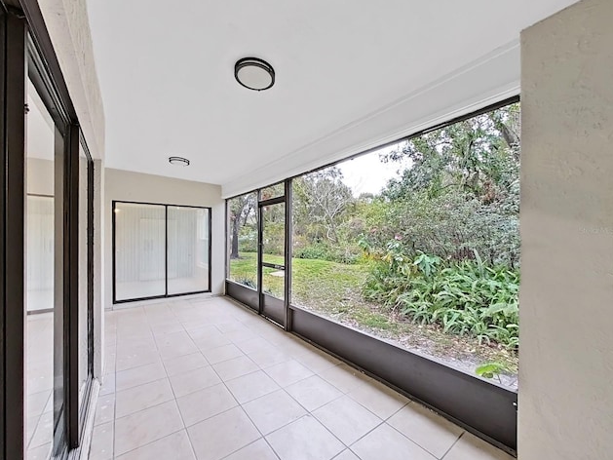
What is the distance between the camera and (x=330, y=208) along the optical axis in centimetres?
332

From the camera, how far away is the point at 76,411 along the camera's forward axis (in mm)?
1599

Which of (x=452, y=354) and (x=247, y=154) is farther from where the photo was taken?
(x=247, y=154)

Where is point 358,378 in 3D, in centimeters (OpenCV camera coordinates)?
(48, 140, 255)

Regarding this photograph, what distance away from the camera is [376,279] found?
2773 millimetres

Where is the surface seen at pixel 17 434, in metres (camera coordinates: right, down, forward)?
(-0.85, 0.60, 0.79)

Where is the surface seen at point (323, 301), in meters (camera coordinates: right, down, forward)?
(0.21, 0.90, 3.40)

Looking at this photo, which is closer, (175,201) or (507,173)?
(507,173)

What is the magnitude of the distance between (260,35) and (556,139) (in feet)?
5.55

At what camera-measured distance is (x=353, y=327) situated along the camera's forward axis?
2880 mm

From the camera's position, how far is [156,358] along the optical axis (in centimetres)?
292

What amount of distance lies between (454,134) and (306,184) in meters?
1.93

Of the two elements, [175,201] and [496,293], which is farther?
[175,201]

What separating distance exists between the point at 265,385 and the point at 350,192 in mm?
2111

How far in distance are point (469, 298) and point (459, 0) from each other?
6.24ft

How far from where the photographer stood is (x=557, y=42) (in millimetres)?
1397

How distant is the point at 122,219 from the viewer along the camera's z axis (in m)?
4.84

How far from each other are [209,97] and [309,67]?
35.9 inches

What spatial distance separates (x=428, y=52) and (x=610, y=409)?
2.05 meters

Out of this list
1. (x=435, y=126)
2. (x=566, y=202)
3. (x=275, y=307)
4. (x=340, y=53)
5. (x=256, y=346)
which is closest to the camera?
(x=566, y=202)

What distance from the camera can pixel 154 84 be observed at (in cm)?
202

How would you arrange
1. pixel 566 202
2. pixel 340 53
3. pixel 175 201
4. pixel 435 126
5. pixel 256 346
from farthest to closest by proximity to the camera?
pixel 175 201, pixel 256 346, pixel 435 126, pixel 340 53, pixel 566 202

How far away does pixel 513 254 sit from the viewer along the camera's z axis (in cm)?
183
